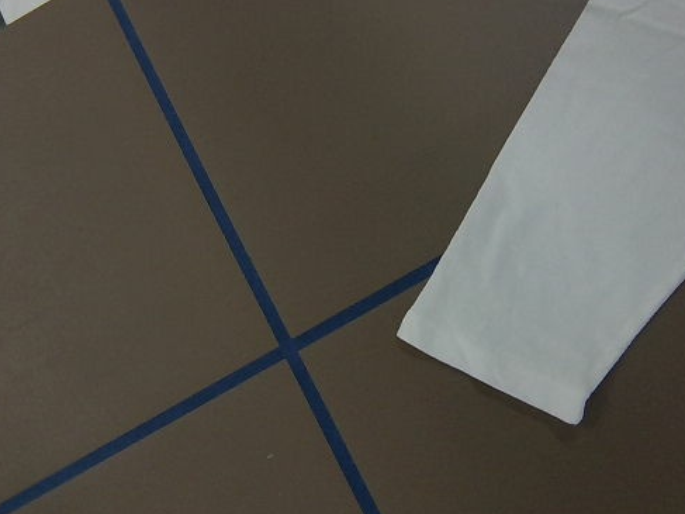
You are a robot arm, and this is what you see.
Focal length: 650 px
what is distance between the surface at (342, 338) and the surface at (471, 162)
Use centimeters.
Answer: About 16.2 centimeters.
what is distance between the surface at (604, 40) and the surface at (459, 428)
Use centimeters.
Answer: About 30.8 centimeters.
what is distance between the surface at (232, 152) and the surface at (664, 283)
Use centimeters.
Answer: About 33.0 centimeters.
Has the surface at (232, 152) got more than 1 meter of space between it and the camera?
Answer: no
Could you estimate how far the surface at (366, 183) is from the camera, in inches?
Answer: 19.6 inches from the camera.
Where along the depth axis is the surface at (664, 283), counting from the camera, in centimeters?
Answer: 44.5 centimeters.
